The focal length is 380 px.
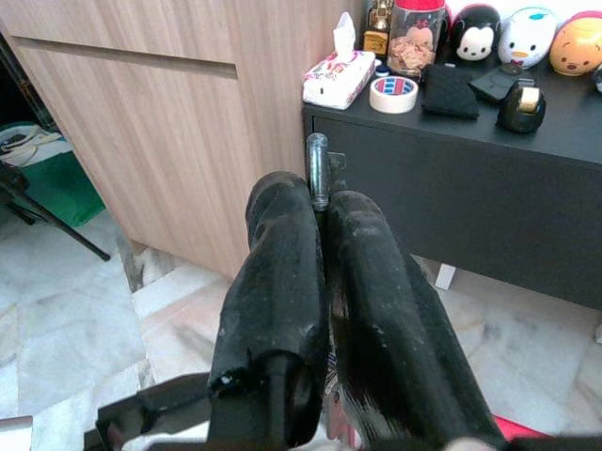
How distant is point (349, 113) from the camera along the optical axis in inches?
29.67

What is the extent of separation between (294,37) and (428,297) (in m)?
0.725

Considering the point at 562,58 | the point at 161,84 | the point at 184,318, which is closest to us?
the point at 161,84

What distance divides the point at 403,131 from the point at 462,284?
0.619 meters

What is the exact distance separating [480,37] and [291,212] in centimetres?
94.1

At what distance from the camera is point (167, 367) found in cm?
100.0

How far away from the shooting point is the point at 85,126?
0.905 meters

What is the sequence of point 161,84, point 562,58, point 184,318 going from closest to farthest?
point 161,84, point 562,58, point 184,318

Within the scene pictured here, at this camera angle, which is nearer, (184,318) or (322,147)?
(322,147)

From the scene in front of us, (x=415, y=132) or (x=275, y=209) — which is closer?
(x=275, y=209)

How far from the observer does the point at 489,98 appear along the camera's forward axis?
29.12 inches

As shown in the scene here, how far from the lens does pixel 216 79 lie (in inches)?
24.24

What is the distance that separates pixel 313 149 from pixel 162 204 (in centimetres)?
95.1

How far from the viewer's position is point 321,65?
2.544 feet

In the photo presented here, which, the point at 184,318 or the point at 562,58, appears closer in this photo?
the point at 562,58

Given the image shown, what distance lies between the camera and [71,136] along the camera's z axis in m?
0.966

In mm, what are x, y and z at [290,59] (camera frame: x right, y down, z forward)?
(-11, -295, 706)

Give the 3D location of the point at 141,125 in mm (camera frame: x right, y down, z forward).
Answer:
(-326, -194, 800)

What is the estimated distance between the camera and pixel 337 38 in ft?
2.417

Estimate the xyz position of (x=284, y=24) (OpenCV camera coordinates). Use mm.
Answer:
(-20, -334, 657)

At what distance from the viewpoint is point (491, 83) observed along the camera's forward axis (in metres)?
0.763

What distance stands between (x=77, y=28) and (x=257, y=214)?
2.624ft

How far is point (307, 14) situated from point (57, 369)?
1086mm
